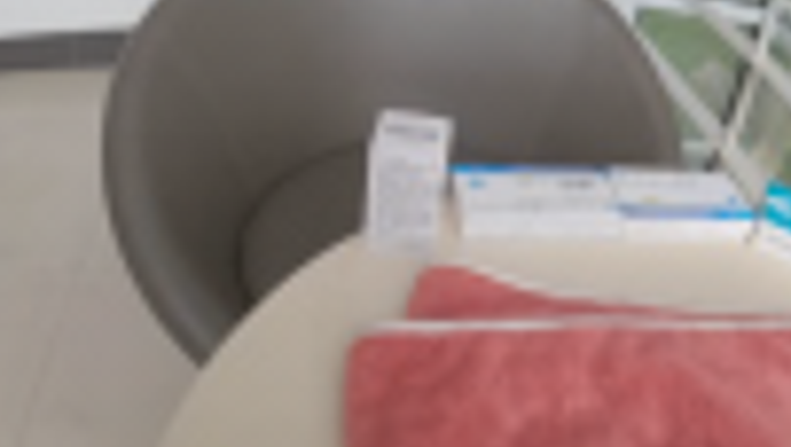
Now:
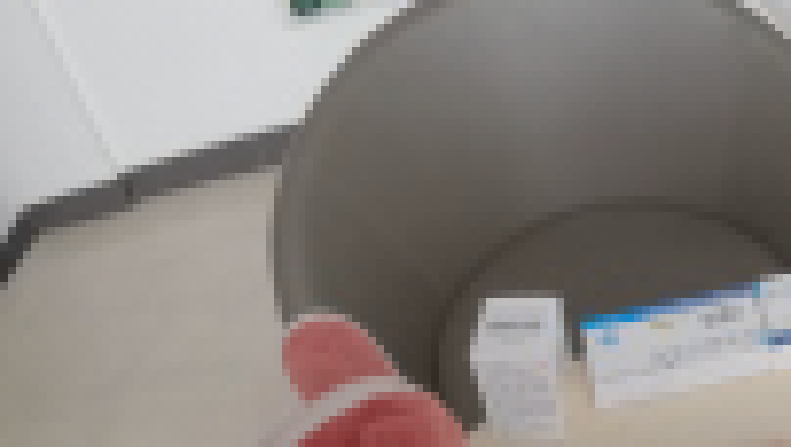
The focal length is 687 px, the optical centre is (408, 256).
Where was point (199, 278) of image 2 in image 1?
out of view
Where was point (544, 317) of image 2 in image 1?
[438, 132]
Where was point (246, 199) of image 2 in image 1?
[48, 96]
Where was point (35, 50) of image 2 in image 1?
out of view
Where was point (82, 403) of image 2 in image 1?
out of view
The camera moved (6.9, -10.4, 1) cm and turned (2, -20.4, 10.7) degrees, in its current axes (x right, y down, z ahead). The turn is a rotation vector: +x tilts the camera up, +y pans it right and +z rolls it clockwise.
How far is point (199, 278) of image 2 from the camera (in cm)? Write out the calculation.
Same point in image 1: out of view, so can't triangulate
Depth ≈ 207.0 cm
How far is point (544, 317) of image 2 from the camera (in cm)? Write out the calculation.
Same point in image 1: (438, 132)
Lens distortion: small
Corrected for the turn = (438, 132) rotated by (-2, 20.4, -10.7) degrees = (671, 120)
Parallax in y = 120 − 317 = -197 px
Pixels from centre = 120 − 256 = -136 px
Depth = (focal length × move down − pixels from centre × move ahead) / parallax = (687 × (-10.4) − (-136) × 1) / (-197) = (-7144.8 − (-136)) / (-197) = -7008.8 / (-197) = 35.6 cm
